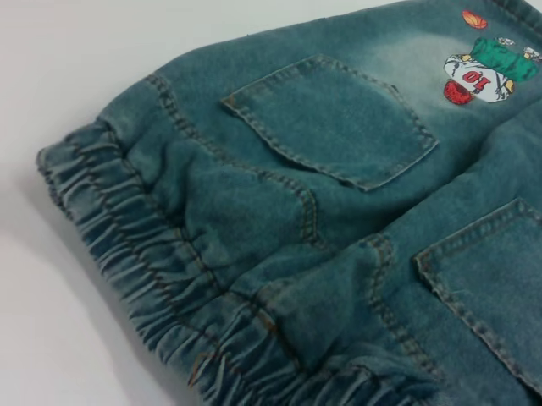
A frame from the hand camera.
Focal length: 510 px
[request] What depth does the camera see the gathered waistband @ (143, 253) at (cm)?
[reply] 24.1 cm from the camera.
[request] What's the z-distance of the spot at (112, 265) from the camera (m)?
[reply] Close to 0.236 m.
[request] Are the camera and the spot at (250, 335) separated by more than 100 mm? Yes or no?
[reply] yes
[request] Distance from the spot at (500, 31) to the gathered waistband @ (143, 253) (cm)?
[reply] Roughly 42.2 cm.
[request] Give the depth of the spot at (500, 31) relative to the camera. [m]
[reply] Depth: 0.494 m.
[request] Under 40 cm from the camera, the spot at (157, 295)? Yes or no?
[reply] yes
